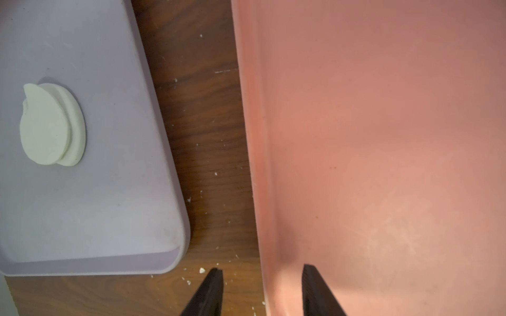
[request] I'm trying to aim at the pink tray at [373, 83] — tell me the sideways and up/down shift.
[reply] right 5.9 centimeters, up 8.1 centimeters
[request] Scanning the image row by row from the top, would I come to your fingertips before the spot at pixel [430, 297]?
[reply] yes
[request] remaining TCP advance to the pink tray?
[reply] 3.2 centimeters
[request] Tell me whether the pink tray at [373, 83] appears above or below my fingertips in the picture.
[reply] above
